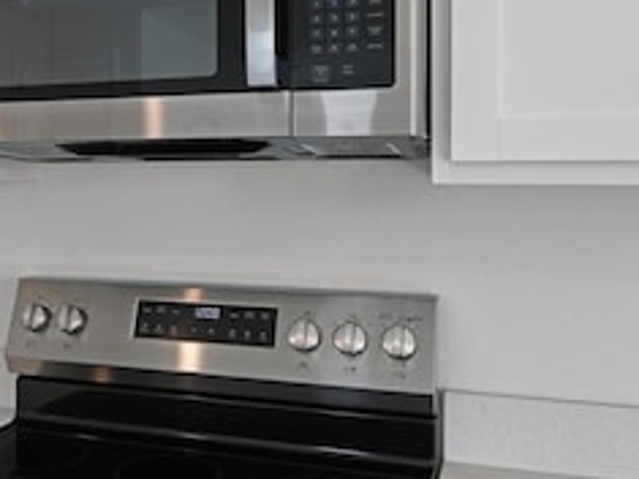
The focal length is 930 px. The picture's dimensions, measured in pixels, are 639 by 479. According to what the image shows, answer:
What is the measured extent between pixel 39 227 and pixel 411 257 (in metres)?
0.69

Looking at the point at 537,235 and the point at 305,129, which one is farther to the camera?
the point at 537,235

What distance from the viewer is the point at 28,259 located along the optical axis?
1.73 meters

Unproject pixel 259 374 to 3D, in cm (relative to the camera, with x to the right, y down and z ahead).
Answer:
(-10, 22, 154)

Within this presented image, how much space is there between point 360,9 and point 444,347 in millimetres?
611

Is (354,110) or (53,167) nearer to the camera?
(354,110)

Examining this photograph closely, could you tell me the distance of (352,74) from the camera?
1202mm

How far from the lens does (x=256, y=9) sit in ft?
3.94

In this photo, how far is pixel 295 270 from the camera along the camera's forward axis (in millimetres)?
1616

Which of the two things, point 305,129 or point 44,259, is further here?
point 44,259

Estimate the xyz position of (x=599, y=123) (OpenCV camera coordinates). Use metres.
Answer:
(0.32, -0.14, 1.18)

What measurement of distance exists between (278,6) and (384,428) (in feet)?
2.21

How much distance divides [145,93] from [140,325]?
1.63 feet

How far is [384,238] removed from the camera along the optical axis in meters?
1.58

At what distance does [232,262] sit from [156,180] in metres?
0.20

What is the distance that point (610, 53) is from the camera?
1.18 metres

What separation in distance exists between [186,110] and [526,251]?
1.97ft

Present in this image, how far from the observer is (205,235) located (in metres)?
1.65

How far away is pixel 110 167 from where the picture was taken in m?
1.67

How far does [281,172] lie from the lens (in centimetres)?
160

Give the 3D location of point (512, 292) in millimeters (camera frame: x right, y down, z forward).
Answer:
(286, 77, 1547)
